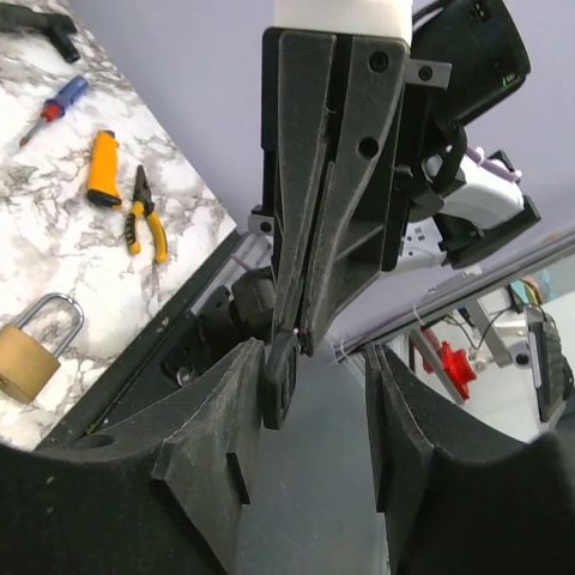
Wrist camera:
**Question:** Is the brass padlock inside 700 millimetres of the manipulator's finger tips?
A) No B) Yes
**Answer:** B

